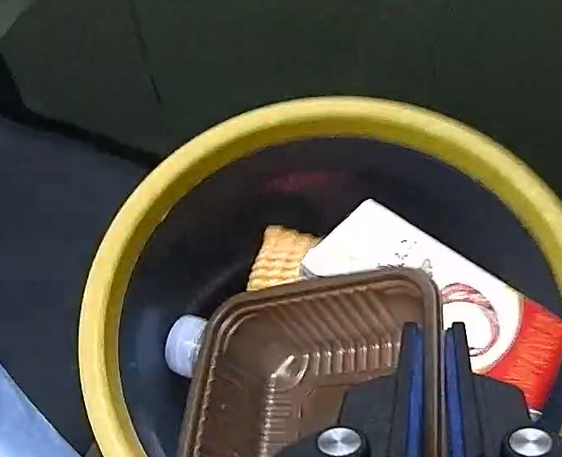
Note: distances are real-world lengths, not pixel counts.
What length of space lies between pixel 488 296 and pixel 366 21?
0.426 metres

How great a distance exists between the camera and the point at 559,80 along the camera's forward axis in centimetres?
48.3

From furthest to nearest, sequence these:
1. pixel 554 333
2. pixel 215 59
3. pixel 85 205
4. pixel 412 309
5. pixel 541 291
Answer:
pixel 85 205 → pixel 215 59 → pixel 541 291 → pixel 554 333 → pixel 412 309

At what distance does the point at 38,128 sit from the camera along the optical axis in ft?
3.721

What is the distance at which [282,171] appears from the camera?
260mm

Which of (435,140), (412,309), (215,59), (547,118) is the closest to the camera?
(412,309)

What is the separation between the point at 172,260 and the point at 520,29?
40.6cm

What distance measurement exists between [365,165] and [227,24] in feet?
1.468

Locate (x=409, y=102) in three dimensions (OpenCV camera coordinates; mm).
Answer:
(155, -156, 622)

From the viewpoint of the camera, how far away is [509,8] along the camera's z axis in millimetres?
438

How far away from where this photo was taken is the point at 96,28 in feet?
2.443

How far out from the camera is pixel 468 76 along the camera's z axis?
1.771ft

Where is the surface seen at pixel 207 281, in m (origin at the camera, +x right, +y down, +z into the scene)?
(-0.037, 0.026, 0.259)

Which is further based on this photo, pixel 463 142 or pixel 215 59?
pixel 215 59

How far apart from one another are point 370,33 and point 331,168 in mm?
349

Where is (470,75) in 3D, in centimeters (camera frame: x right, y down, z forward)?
(20.5, -17.2, 53.8)

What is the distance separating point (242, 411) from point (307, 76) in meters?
0.569

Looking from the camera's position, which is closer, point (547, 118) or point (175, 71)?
point (547, 118)

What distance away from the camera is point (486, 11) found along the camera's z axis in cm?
45.5

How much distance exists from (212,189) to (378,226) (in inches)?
3.32

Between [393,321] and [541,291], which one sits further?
[541,291]

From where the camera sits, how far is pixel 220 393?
147mm

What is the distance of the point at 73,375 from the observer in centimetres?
88.0
